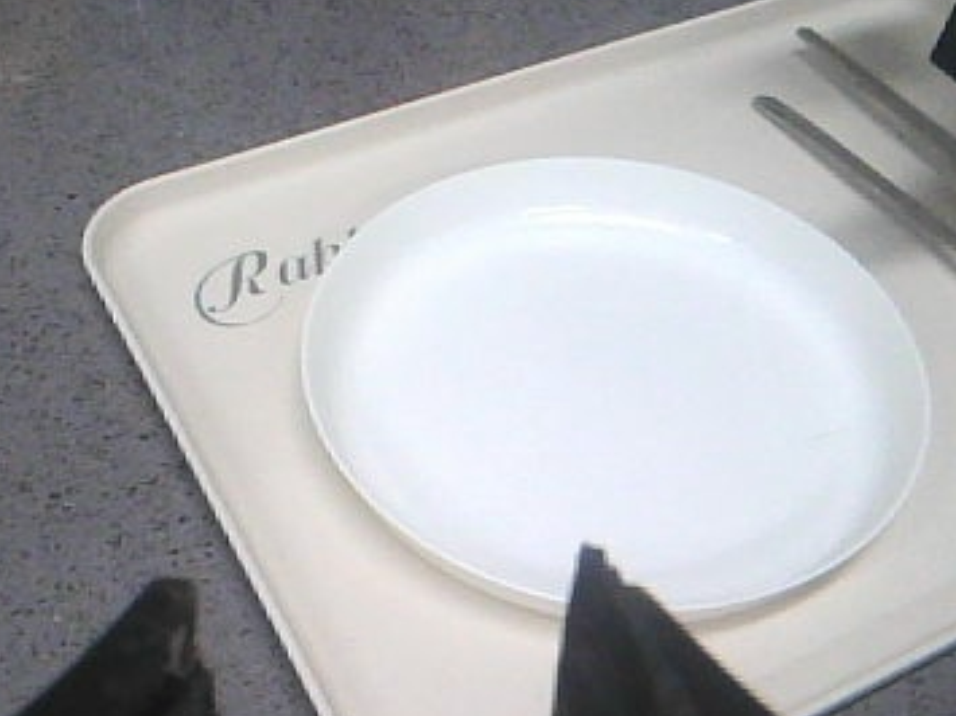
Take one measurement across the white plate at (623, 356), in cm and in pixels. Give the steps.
Physical size ≈ 18.3 cm
Edge pixels: (301, 373), (926, 395)
Apparent size = √((926 − 301)² + (395 − 373)²) = 625 px
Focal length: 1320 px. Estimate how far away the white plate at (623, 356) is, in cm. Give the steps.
Depth = focal length × physical size / apparent size = 1320 × 18.3 / 625 = 38.6 cm
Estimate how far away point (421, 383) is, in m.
0.404
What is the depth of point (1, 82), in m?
0.517
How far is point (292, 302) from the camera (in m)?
0.431
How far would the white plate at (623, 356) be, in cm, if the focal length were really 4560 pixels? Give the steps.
Depth = focal length × physical size / apparent size = 4560 × 18.3 / 625 = 133.5 cm
